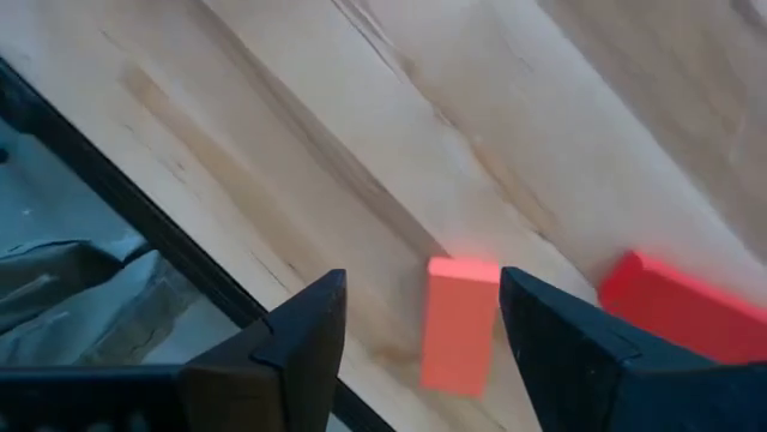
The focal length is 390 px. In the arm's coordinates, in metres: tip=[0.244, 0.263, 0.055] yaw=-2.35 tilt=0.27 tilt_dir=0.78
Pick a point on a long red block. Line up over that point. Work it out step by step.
Long red block: at (464, 281)
Where the gripper would land: (455, 211)
Gap right in the image ≈ 0.007 m
Gap up in the image ≈ -0.025 m
Image right, in the arm's axes = (cos(yaw), sin(yaw)) = (cos(-2.35), sin(-2.35)) = (-0.703, -0.711)
Image up, in the arm's axes = (-sin(yaw), cos(yaw)) = (0.711, -0.703)
Move = gap right · image right + gap up · image up = 0.007 · (-0.703, -0.711) + (-0.025) · (0.711, -0.703) = (-0.023, 0.013) m
Goal = tip + move = (0.244, 0.263) + (-0.023, 0.013) = (0.221, 0.276) m
Length of the move = √((-0.023)² + 0.013²) = 0.026 m
Lined up before moving (within 0.02 m)? 0.026 ≥ 0.02, so no
